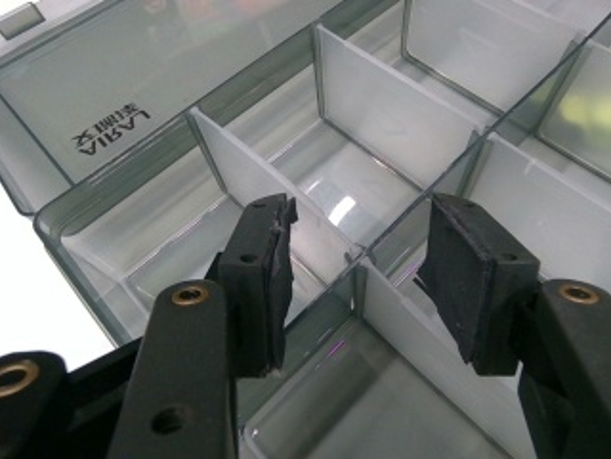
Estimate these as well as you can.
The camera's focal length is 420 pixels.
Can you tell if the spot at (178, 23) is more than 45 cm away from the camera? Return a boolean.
false
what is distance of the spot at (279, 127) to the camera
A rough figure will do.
about 16 cm
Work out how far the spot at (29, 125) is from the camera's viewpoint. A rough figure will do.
about 18 cm
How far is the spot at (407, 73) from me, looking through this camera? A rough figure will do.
about 17 cm
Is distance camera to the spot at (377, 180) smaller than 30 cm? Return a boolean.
true
